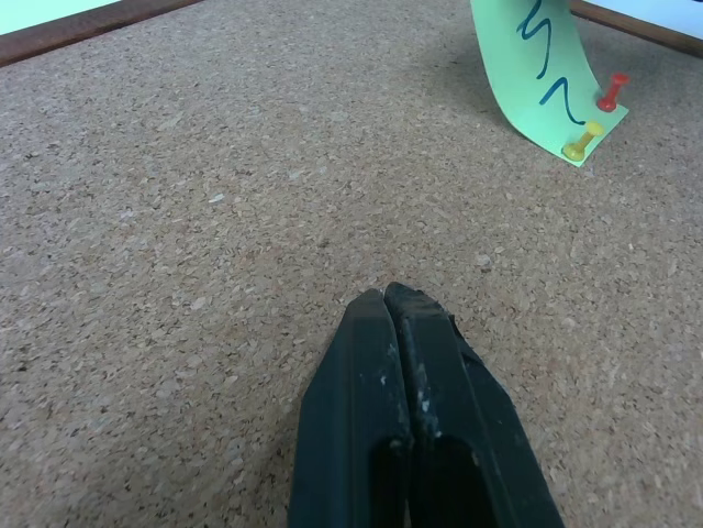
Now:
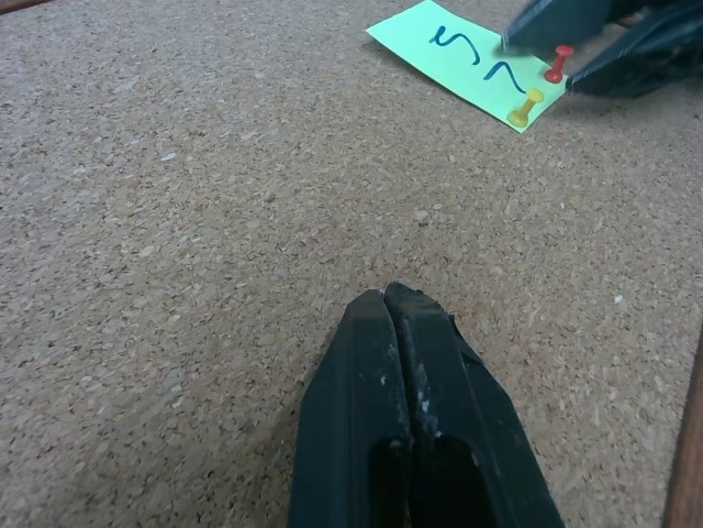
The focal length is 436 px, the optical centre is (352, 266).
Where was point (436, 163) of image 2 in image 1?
[493, 201]
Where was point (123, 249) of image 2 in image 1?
[174, 301]
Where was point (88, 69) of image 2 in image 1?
[132, 106]
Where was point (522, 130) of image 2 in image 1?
[579, 164]
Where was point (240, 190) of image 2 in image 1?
[291, 235]
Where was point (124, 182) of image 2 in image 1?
[172, 226]
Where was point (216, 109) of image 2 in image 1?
[262, 146]
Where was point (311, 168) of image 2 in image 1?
[363, 209]
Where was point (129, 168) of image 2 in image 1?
[176, 212]
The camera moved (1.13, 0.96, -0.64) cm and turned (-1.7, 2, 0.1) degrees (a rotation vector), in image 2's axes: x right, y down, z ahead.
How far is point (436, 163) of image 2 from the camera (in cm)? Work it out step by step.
Match in image 1: (493, 201)
Lens distortion: small
Without the rotation = (493, 201) rotated by (1.7, -2, -0.1) degrees = (477, 188)
Shift in x = 477 − 436 = 41 px
Pixels from centre = 477 − 352 = 125 px
Depth = (focal length × move right − pixels from centre × move ahead) / shift = (436 × 1.13 − 125 × (-0.64)) / 41 = (492.68 − (-80)) / 41 = 572.68 / 41 = 14.0 cm
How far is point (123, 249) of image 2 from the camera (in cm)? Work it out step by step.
Match in image 1: (174, 301)
Lens distortion: small
Without the rotation = (174, 301) rotated by (1.7, -2, -0.1) degrees = (156, 289)
Shift in y = 289 − 249 = 40 px
Pixels from centre = 289 − 266 = 23 px
Depth = (focal length × move down − pixels from centre × move ahead) / shift = (436 × 0.96 − 23 × (-0.64)) / 40 = (418.56 − (-14.72)) / 40 = 433.28 / 40 = 10.8 cm
